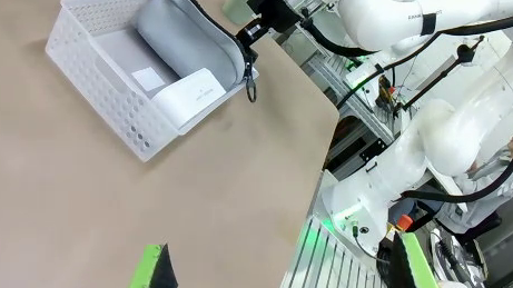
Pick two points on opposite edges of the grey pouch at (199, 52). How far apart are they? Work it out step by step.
Actual size ≈ 9.9 cm
Opposite edges: (178, 74), (222, 29)
Size in the image = √((222 - 178)² + (74 - 29)²) = 63 px
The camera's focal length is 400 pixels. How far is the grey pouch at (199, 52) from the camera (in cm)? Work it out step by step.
Distance = focal length × actual size / size in the image = 400 × 9.9 / 63 = 62.9 cm
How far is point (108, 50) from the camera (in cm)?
55.7
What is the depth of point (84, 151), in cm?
41.4
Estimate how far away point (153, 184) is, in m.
0.458
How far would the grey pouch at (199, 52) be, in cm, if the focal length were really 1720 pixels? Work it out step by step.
Distance = focal length × actual size / size in the image = 1720 × 9.9 / 63 = 270.3 cm
